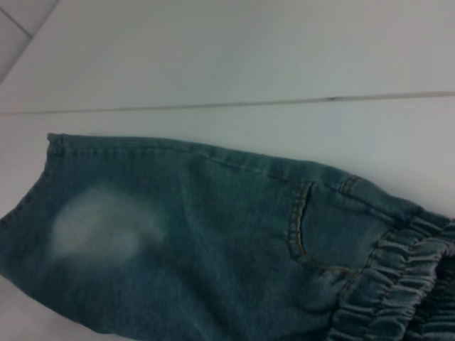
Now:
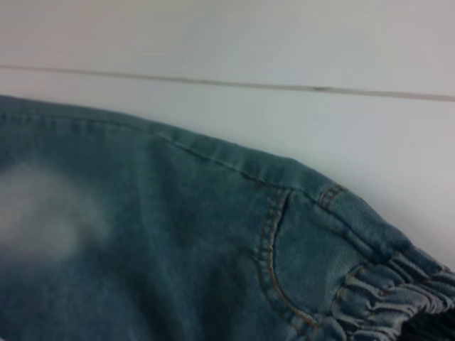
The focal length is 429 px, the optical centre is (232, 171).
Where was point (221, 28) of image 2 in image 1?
[247, 53]
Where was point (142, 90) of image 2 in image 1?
[186, 113]
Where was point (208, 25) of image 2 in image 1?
[236, 52]
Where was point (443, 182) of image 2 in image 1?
[437, 161]
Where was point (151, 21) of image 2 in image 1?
[189, 55]
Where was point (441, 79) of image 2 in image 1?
[435, 72]
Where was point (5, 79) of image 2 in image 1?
[77, 118]
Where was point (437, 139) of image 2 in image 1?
[432, 125]
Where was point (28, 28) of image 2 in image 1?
[91, 73]
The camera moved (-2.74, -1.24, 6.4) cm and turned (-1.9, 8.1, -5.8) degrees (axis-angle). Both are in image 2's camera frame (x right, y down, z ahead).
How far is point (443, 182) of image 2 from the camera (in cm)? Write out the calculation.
Match in image 1: (437, 161)
Lens distortion: small
Corrected for the turn = (437, 161) rotated by (1.9, -8.1, 5.8) degrees = (368, 164)
Disparity in x = 368 - 443 = -75 px
Pixels from centre = 368 - 232 = 136 px
Depth = (focal length * move right - pixels from centre * move ahead) / disparity = (429 * (-2.74) - 136 * 6.4) / (-75) = (-1175.46 - 870.4) / (-75) = -2045.86 / (-75) = 27.3 cm
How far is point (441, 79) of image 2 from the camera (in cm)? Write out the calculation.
Match in image 1: (435, 72)
Lens distortion: small
Corrected for the turn = (435, 72) rotated by (1.9, -8.1, 5.8) degrees = (375, 80)
Disparity in x = 375 - 441 = -66 px
Pixels from centre = 375 - 232 = 143 px
Depth = (focal length * move right - pixels from centre * move ahead) / disparity = (429 * (-2.74) - 143 * 6.4) / (-66) = (-1175.46 - 915.2) / (-66) = -2090.66 / (-66) = 31.7 cm
